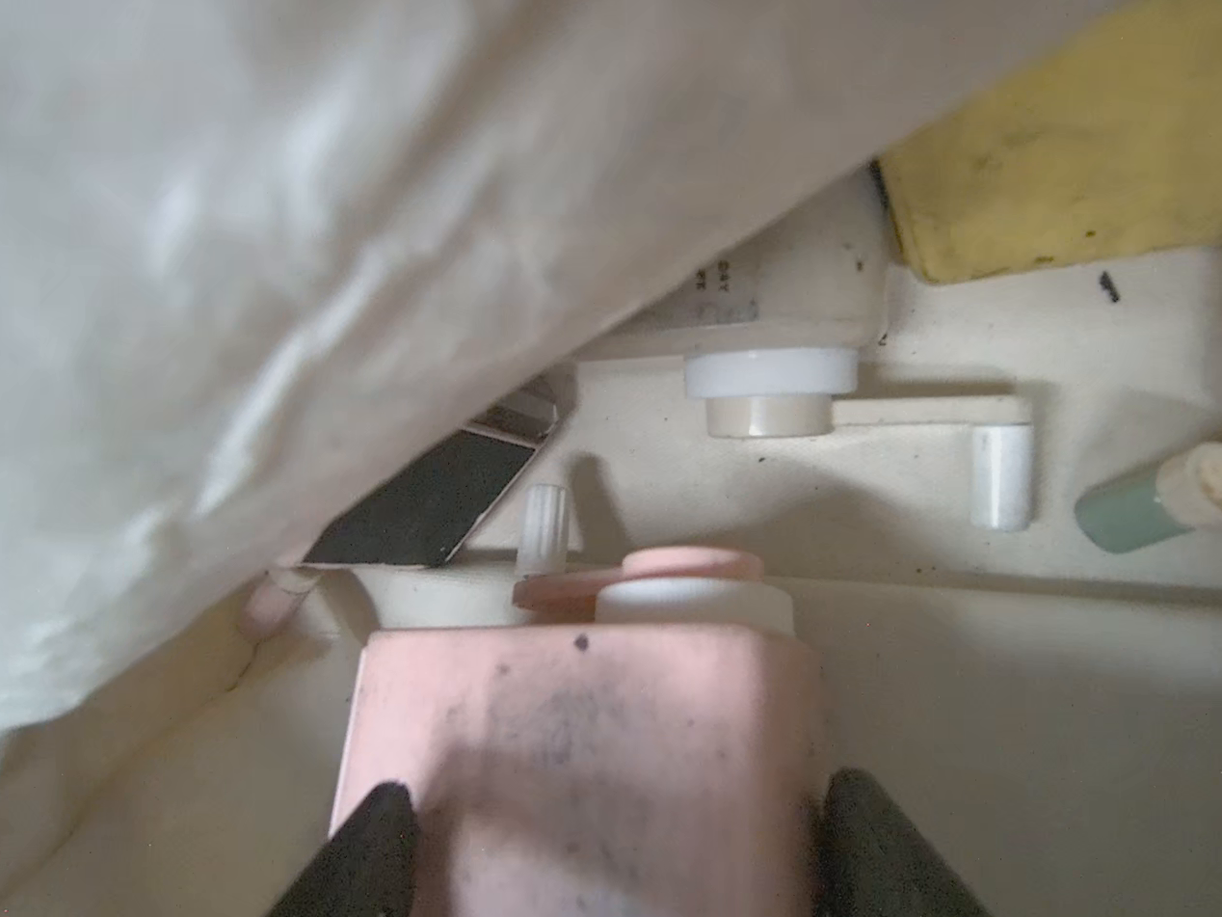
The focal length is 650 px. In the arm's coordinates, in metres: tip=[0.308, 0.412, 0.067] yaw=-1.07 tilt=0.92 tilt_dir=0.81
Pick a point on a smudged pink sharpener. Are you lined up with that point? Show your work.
Smudged pink sharpener: pixel (585, 724)
Spot straight below the gripper: (546, 799)
Error right in the image ≈ 0.010 m
Error up in the image ≈ 0.009 m
Image right, in the arm's axes = (cos(yaw), sin(yaw)) = (cos(-1.07), sin(-1.07)) = (0.480, -0.877)
Image up, in the arm's axes = (-sin(yaw), cos(yaw)) = (0.877, 0.480)
Move = error right × image right + error up × image up = 0.010 × (0.480, -0.877) + 0.009 × (0.877, 0.480) = (0.013, -0.004) m
New position = tip + move = (0.308, 0.412) + (0.013, -0.004) = (0.321, 0.408) m
Distance to move = √(0.013² + (-0.004)²) = 0.014 m
Lined up (within 0.02 m)? 0.014 < 0.02, so yes
